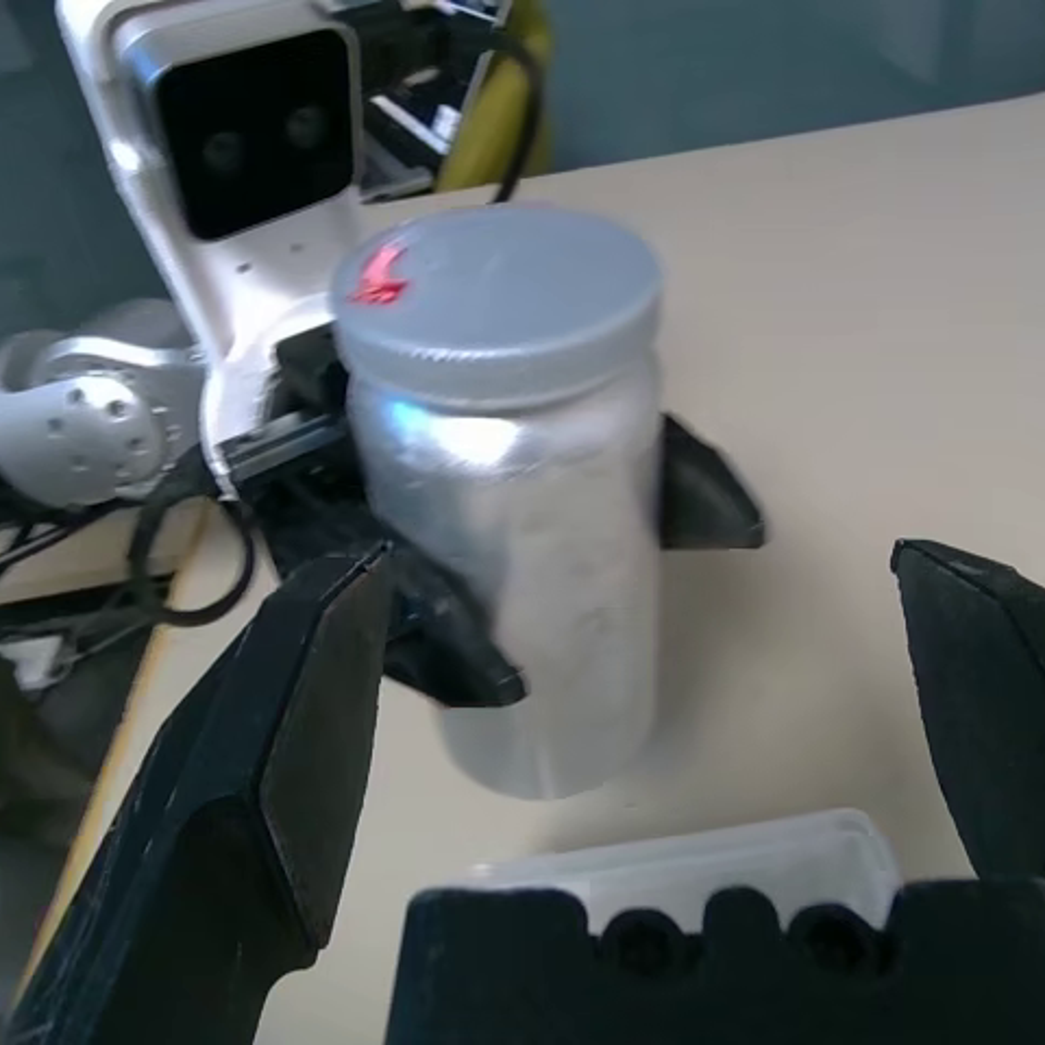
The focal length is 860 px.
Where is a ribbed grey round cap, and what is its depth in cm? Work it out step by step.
Pixel: (419, 310)
Opposite edges: (334, 305), (658, 305)
Size in pixels = 658 - 334 = 324 px
Actual size ≈ 5.2 cm
Depth = focal length · actual size / size in pixels = 860 · 5.2 / 324 = 13.8 cm
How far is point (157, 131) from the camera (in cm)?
16.3
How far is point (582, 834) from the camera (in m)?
0.257
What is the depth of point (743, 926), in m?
0.061
